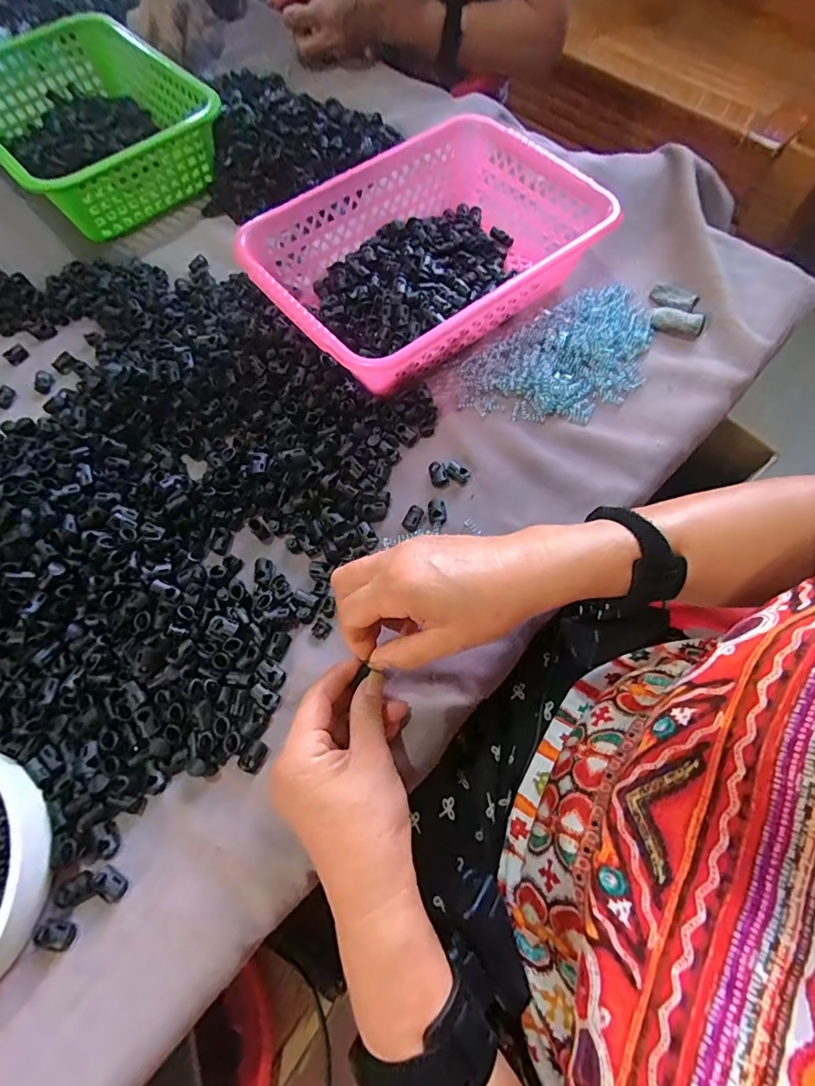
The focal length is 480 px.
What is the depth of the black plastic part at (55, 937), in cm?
28.5
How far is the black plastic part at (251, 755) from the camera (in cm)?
32.2
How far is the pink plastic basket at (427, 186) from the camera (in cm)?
46.8
